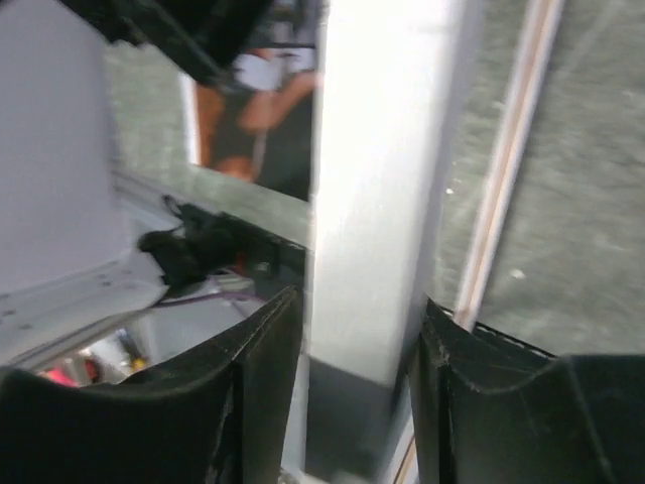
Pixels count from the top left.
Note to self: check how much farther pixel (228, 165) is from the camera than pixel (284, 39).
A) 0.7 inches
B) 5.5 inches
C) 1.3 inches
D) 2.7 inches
B)
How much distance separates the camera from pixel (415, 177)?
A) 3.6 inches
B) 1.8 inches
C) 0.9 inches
A)
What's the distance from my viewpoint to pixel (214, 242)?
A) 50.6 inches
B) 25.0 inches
B)
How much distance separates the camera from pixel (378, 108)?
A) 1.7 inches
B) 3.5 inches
B)
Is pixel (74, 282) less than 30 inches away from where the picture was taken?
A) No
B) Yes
B)
